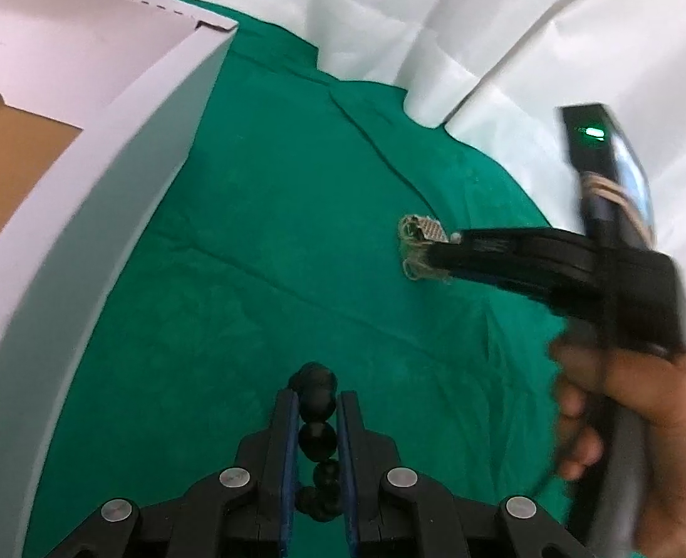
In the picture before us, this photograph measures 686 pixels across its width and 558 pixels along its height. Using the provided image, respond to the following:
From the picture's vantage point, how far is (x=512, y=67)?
0.38 m

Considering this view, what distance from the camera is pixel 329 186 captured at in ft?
0.95

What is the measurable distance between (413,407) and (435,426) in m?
0.02

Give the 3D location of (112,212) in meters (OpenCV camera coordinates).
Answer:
(-0.081, -0.025, 0.119)

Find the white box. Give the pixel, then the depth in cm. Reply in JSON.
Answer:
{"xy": [67, 266], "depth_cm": 9.1}

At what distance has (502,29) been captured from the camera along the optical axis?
33.2cm

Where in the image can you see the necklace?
[421,231]

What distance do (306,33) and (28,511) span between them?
48.3 cm

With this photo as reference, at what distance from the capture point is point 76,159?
0.09 m

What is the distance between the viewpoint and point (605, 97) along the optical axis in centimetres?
38.6

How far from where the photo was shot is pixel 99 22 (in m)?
0.14

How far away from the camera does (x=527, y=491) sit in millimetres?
250

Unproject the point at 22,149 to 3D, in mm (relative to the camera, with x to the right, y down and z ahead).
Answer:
(-192, -84, 166)

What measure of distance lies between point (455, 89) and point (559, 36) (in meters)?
0.15

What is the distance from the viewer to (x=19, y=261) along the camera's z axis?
2.62 inches

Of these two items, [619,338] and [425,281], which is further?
[425,281]

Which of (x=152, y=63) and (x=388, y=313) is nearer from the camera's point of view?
(x=152, y=63)

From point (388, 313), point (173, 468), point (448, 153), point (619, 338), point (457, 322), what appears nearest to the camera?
point (619, 338)

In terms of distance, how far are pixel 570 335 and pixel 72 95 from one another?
30.4 cm
